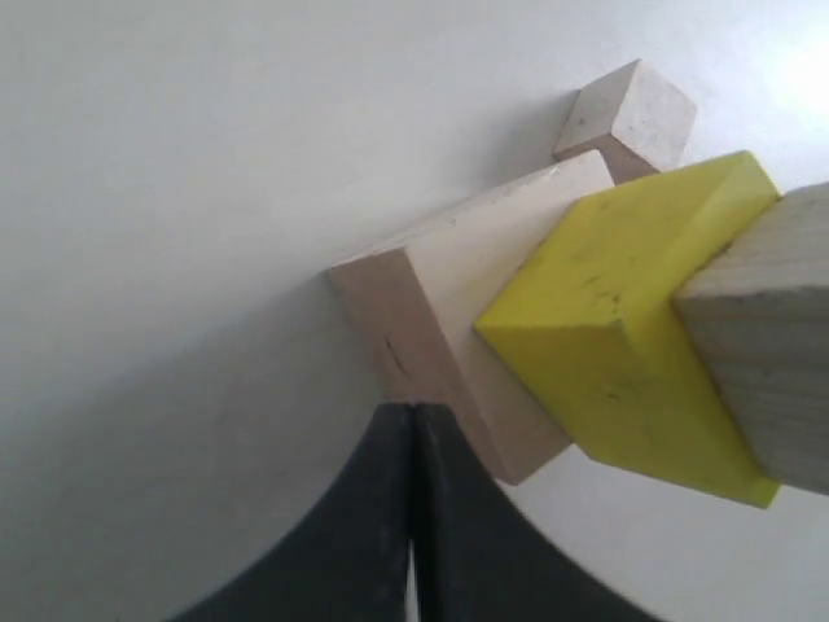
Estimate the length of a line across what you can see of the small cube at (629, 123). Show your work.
True size ≈ 5.3 cm
Edges: (577, 100), (684, 148)
Apparent size = sqrt((684 - 577)^2 + (148 - 100)^2) = 117 px
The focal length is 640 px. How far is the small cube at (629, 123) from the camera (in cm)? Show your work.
Distance from the camera = focal length * true size / apparent size = 640 * 5.3 / 117 = 29.0 cm
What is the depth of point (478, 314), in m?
0.19
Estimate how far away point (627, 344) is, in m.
0.13
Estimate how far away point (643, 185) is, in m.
0.18
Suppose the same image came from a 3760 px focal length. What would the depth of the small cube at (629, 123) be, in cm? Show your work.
Distance from the camera = focal length * true size / apparent size = 3760 * 5.3 / 117 = 170.3 cm
